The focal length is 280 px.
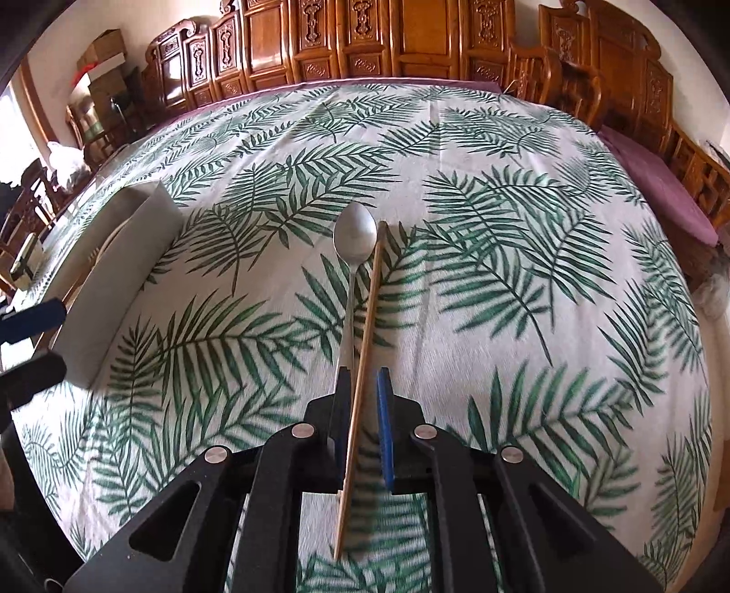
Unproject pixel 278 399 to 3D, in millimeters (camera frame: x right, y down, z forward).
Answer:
(-45, 49, 139)

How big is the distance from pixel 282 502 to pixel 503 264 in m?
0.178

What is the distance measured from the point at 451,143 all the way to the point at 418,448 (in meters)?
0.302

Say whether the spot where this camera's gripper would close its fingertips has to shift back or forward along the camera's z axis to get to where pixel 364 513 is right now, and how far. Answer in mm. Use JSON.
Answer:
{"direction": "back", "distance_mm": 24}

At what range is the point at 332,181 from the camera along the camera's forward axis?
0.233 metres

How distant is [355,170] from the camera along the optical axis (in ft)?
0.787

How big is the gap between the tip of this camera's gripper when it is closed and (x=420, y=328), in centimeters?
4.6

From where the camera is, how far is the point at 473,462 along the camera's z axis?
68 mm

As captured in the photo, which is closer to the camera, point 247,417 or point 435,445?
point 435,445

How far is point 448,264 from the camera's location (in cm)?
17.3

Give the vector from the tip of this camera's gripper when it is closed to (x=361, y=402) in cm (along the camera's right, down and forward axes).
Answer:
(-0.2, 1.0, 0.5)

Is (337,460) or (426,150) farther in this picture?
(426,150)

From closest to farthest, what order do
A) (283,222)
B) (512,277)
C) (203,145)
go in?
(512,277), (283,222), (203,145)

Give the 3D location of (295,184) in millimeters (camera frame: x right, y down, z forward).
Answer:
(-63, -116, 240)

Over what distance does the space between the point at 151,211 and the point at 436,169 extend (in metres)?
0.264

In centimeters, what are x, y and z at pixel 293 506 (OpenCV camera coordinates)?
(-1.6, 4.6, 5.2)

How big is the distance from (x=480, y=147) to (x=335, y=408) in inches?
11.89

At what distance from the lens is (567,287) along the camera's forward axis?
15.5 centimetres

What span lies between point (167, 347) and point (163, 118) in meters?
1.910

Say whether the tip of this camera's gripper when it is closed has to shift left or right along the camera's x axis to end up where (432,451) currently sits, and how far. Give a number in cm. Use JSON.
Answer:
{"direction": "right", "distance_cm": 1.8}

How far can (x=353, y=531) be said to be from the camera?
10.1 cm

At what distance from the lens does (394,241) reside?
0.616 feet

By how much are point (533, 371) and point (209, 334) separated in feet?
0.648

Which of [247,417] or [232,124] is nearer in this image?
[247,417]

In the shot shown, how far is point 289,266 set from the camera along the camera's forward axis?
186mm

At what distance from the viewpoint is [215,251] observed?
20.5 cm

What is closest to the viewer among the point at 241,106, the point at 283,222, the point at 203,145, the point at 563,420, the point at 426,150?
the point at 563,420
